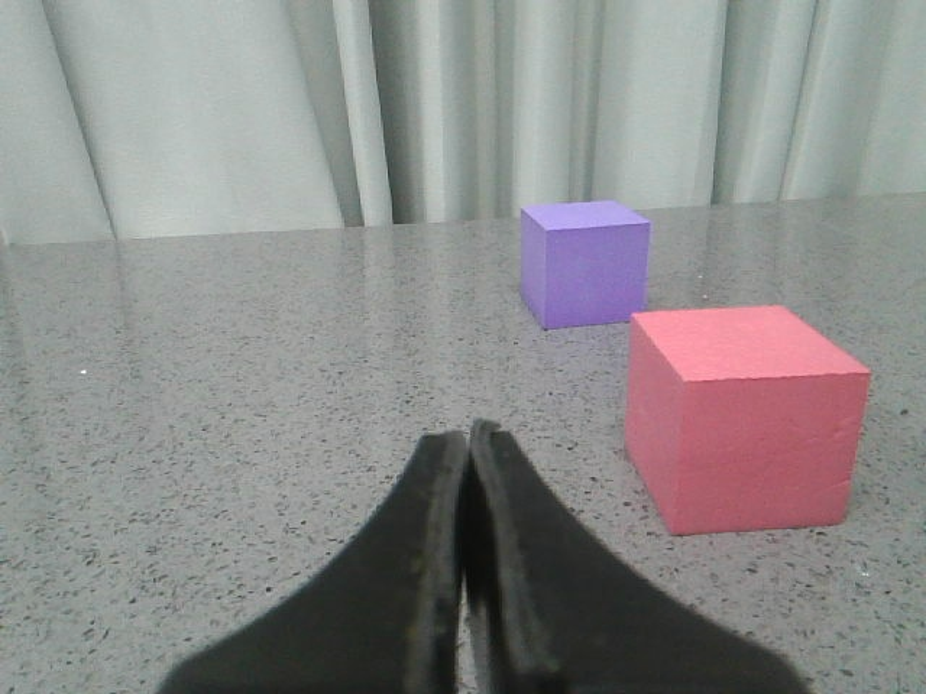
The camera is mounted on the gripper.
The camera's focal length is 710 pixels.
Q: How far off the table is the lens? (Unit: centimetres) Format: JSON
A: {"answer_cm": 16.1}
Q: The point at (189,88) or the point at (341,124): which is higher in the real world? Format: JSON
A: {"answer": "point at (189,88)"}
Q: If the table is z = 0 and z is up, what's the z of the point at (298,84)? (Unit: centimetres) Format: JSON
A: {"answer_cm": 12.3}
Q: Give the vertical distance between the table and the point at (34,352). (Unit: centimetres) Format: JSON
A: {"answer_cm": 0.0}
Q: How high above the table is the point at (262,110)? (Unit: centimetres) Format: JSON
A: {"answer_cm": 10.4}
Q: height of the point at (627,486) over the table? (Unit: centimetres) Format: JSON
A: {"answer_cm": 0.0}
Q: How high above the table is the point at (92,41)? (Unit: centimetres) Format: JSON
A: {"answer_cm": 16.2}
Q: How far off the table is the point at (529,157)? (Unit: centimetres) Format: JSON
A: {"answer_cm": 5.2}
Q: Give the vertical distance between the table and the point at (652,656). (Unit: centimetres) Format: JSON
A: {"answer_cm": 11.2}
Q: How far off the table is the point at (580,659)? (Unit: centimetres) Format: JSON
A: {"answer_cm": 11.2}
